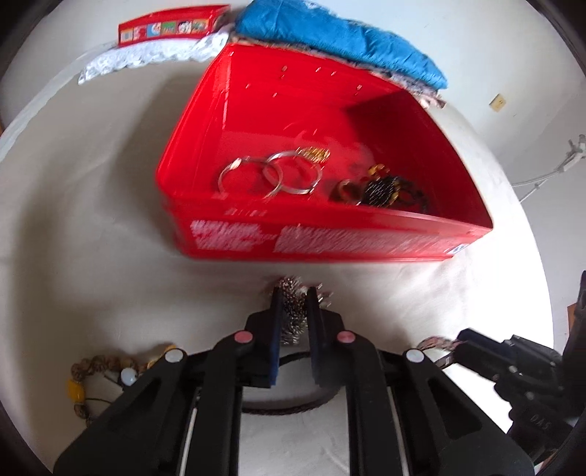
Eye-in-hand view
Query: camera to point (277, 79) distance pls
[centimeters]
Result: Around 22.6 cm.
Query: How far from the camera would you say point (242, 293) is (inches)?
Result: 5.3 in from the camera.
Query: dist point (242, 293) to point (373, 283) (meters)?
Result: Straight line: 0.096 m.
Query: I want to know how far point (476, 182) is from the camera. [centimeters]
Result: Approximately 32.2 cm.
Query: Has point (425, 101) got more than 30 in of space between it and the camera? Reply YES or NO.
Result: NO.
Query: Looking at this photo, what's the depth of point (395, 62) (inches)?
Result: The camera is 12.1 in from point (395, 62).
